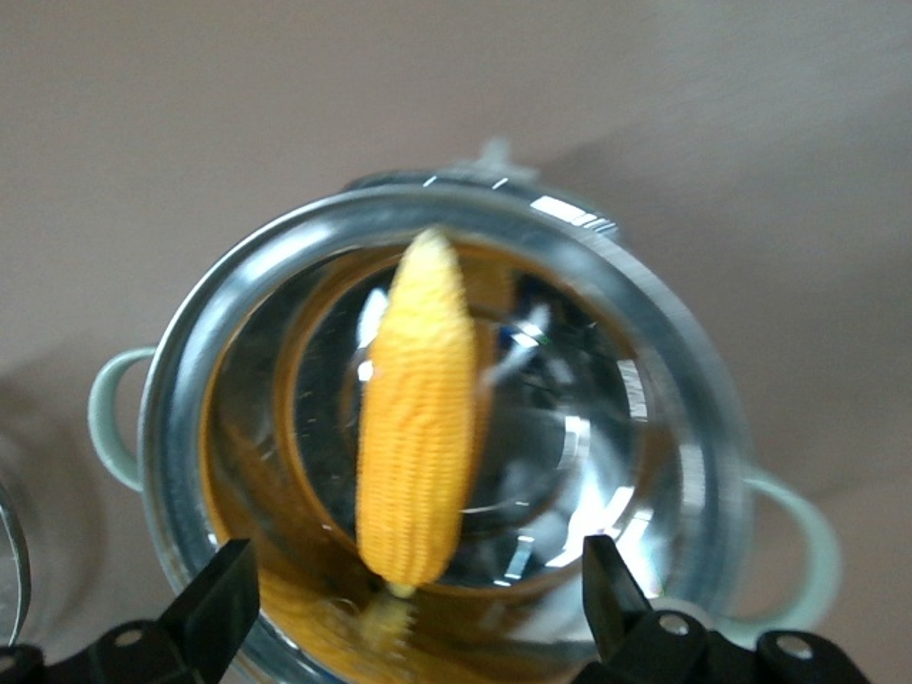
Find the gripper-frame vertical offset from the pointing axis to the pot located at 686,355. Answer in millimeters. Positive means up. 53
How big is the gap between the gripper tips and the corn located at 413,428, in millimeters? 62
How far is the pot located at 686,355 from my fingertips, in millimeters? 106
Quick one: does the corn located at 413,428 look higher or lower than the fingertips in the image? higher
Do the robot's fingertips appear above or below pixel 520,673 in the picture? above
